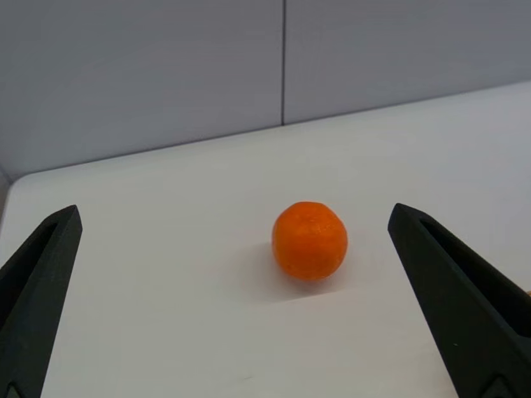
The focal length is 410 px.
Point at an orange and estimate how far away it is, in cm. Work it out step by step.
Location: (309, 236)
Endpoints: (309, 202), (309, 280)
Apparent size = 280 - 202 = 78 px
True size ≈ 7.5 cm
Distance from the camera = focal length · true size / apparent size = 410 · 7.5 / 78 = 39.4 cm
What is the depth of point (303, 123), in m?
0.57
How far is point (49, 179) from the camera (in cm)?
57.1
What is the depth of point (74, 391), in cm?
38.6
